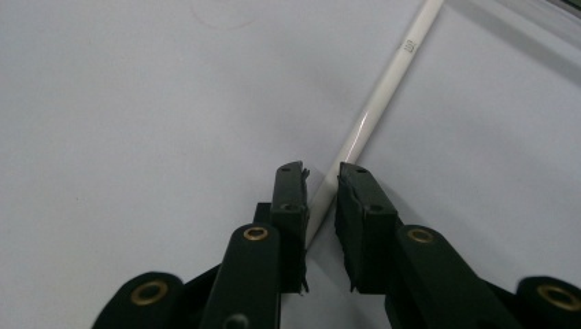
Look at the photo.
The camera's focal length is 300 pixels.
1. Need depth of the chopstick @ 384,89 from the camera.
122 mm
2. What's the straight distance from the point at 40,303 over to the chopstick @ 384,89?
151 mm
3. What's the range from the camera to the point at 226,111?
123 mm
